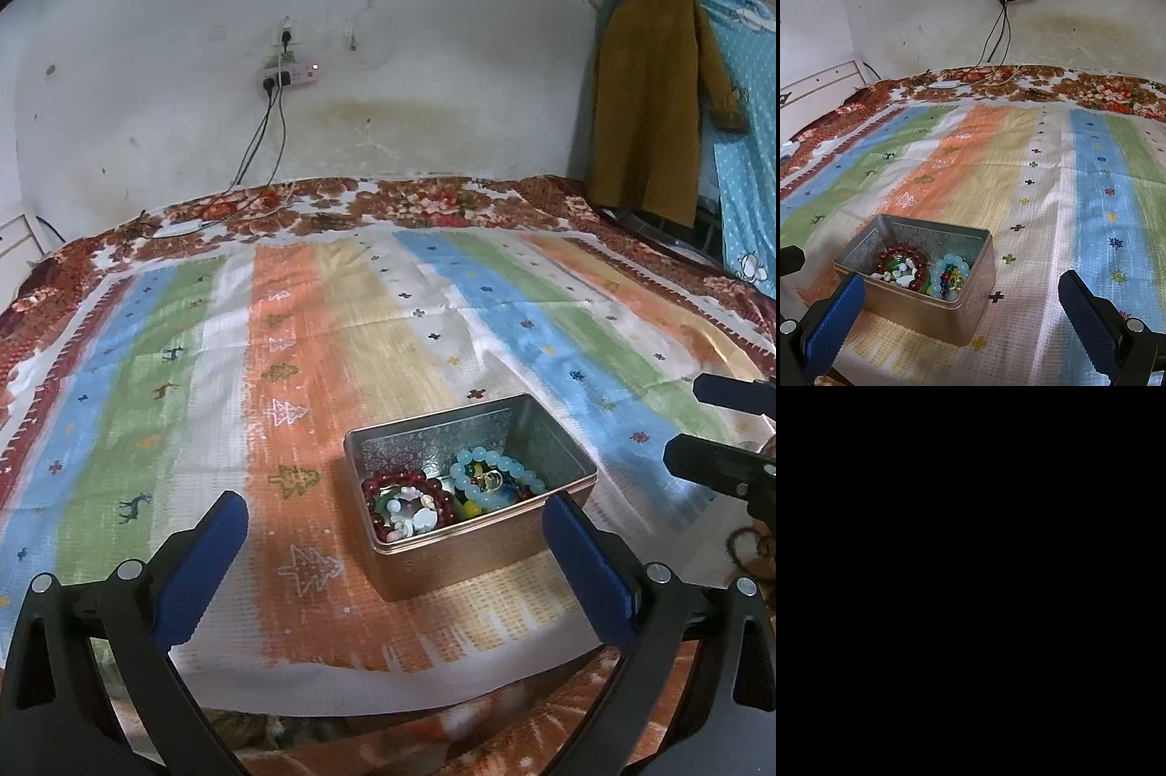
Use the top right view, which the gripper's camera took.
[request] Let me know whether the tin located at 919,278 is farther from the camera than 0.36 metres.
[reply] No.
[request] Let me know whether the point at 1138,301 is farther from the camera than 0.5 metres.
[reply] No.
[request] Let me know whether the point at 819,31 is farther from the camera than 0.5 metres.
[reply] Yes.
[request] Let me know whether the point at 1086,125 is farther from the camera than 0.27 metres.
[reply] Yes.
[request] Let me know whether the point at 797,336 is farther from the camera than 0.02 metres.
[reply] Yes.
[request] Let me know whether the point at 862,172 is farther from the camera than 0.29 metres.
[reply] Yes.
